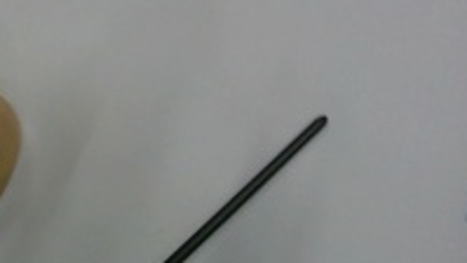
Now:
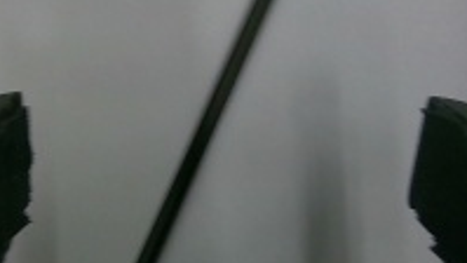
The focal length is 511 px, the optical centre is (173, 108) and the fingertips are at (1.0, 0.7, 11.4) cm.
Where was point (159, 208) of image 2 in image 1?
[184, 242]
